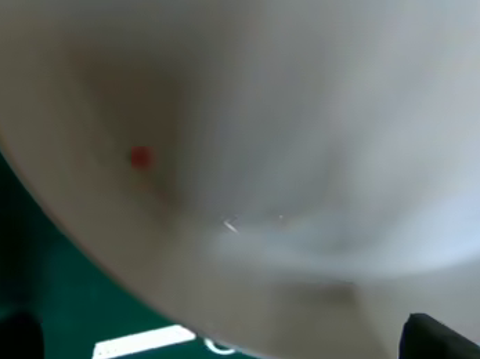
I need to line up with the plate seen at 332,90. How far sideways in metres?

right by 0.027 m

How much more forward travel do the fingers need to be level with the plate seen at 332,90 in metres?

0.032 m

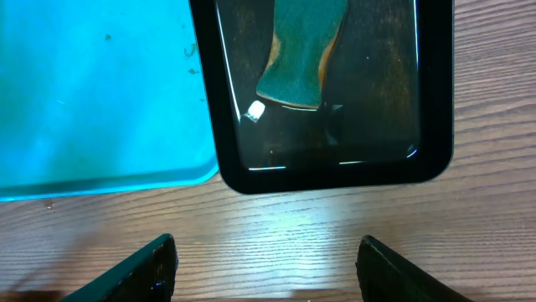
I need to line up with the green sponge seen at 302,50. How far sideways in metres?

right by 0.029 m

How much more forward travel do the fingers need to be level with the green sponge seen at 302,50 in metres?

0.160 m

